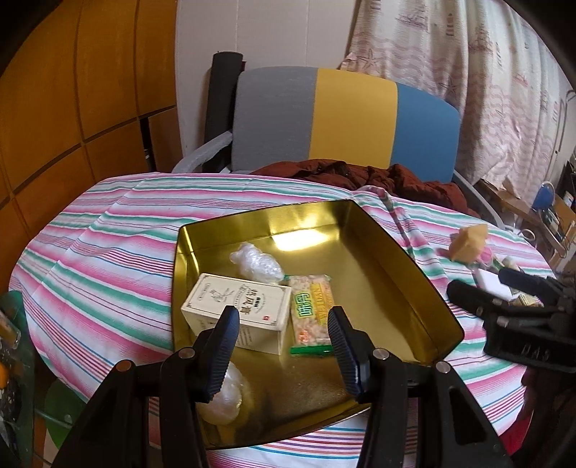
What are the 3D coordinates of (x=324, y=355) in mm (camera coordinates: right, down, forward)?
(42, 106, 208)

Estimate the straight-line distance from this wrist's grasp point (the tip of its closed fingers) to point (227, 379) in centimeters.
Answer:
8.6

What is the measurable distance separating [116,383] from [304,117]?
1035 mm

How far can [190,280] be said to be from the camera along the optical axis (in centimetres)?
26.9

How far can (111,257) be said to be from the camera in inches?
11.91

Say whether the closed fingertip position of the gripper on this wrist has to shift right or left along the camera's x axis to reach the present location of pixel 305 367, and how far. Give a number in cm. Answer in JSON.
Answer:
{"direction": "right", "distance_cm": 2.3}

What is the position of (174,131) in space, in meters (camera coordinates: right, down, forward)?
(-0.698, -0.766, 1.148)

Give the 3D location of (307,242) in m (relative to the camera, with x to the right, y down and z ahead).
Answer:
(0.038, -0.014, 0.344)

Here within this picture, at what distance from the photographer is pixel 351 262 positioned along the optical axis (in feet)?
1.037

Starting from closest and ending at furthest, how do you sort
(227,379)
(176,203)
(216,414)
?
1. (216,414)
2. (227,379)
3. (176,203)

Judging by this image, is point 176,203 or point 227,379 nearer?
point 227,379

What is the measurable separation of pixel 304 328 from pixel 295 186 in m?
0.351

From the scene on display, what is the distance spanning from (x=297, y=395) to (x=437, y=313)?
0.179 meters

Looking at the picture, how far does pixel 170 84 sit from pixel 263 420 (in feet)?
5.127

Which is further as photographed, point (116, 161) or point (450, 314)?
point (116, 161)

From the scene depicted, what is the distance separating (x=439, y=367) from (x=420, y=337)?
201 millimetres

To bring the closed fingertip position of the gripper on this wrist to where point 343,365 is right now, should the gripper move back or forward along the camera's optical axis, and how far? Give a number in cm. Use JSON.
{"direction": "back", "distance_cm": 4.7}

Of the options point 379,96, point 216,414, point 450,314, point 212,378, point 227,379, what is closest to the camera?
point 212,378

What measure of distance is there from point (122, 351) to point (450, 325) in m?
0.377

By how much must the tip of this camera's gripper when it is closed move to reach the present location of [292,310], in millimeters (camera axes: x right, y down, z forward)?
(10, 27, 97)

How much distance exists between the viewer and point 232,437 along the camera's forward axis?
0.144 meters

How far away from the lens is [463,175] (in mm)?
834

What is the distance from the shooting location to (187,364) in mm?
69

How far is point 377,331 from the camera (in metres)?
0.231

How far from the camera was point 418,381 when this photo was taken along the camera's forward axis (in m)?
0.062

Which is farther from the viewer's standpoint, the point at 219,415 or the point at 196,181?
the point at 196,181

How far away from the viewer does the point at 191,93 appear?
1045 mm
